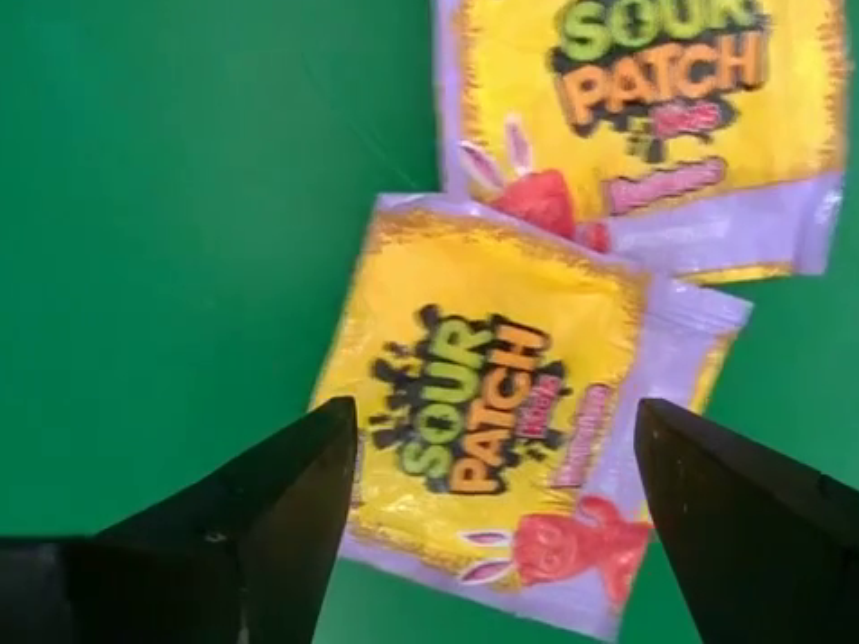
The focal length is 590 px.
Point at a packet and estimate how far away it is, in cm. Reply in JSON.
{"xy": [515, 334], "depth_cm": 12.0}
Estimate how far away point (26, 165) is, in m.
0.120
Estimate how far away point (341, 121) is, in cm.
12.0
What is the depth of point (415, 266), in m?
0.118
